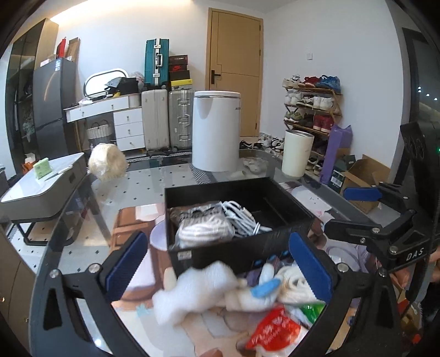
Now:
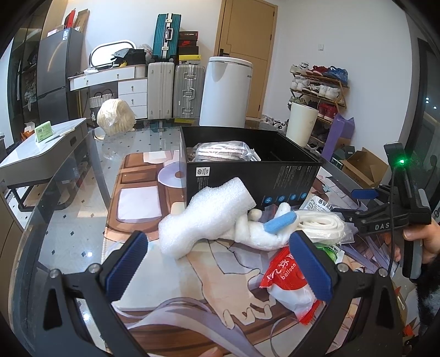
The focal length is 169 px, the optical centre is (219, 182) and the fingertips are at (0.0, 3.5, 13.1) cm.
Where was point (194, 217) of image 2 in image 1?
[183, 296]
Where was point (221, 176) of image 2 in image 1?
[205, 256]
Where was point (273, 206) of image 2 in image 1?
[262, 267]
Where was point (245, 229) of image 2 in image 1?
[233, 298]
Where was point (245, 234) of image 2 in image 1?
[234, 302]
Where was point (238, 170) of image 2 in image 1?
[221, 248]
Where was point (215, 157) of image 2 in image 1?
[195, 241]
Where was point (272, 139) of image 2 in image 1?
[264, 189]
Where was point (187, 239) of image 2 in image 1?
[179, 313]
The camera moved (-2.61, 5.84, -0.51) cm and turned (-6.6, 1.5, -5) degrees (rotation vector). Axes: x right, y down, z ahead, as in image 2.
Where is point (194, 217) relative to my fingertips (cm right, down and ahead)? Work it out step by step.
Match in image 1: (183, 296)
Lens distortion: too large to triangulate
Depth by eye ≈ 13.9 cm
Right of the camera = (x - centre x) * depth / focal length = (194 - 219) * 13.9 / 169 = -2.1 cm
Down from the camera = (y - centre y) * depth / focal length = (217 - 182) * 13.9 / 169 = 2.9 cm
From the fingertips = (right, down, depth) - fingertips = (-2.1, 2.9, 13.9) - (0.0, 3.5, 13.1) = (-2.1, -0.6, 0.8) cm
Between the fingers? maybe
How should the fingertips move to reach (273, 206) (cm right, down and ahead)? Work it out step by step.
Match in image 1: (262, 267)
Lens distortion: too large to triangulate
Depth by eye ≈ 21.1 cm
Right of the camera ≈ 7.0 cm
Down from the camera ≈ 3.1 cm
From the fingertips = (right, down, depth) - fingertips = (7.0, 3.1, 21.1) - (0.0, 3.5, 13.1) = (7.0, -0.4, 8.0) cm
Between the fingers? no
